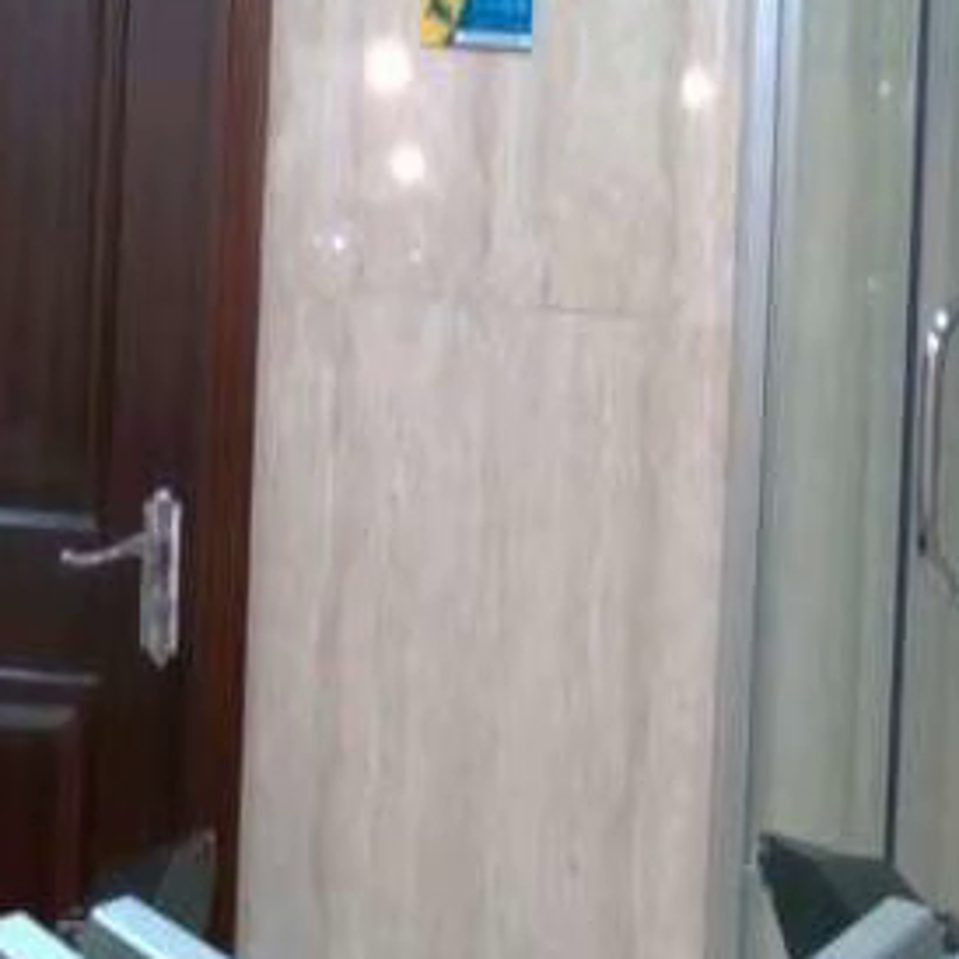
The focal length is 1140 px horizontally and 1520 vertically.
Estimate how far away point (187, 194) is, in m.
1.324
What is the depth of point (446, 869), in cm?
123.9
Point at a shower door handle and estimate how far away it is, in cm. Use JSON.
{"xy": [932, 421], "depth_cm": 82.8}
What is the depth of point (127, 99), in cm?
132.9
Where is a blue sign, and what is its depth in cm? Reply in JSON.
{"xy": [481, 5], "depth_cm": 124.4}
